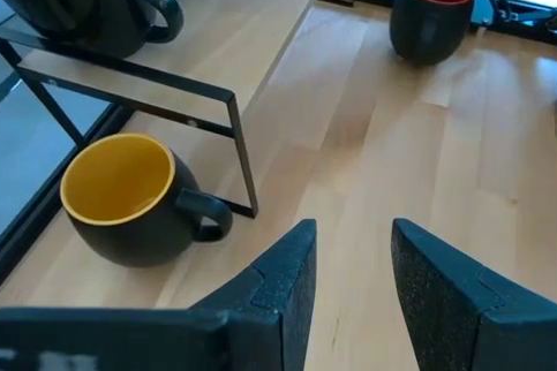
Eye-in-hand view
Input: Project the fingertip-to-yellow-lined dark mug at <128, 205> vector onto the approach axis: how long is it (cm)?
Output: 21.8
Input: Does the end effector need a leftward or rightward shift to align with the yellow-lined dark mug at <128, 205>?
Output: left
